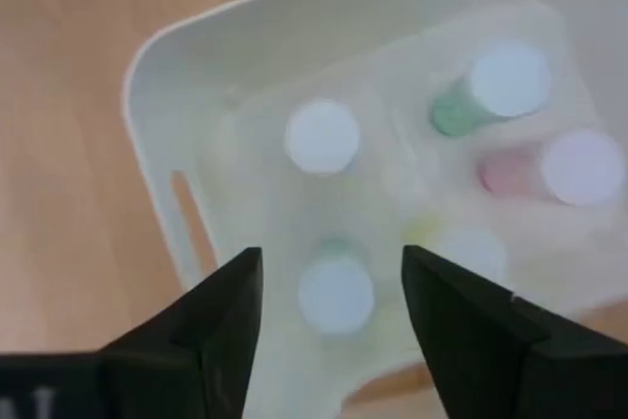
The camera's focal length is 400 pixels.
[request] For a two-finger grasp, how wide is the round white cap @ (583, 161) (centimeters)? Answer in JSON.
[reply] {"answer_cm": 2.7}
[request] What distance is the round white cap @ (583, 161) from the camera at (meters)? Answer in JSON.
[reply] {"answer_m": 0.131}
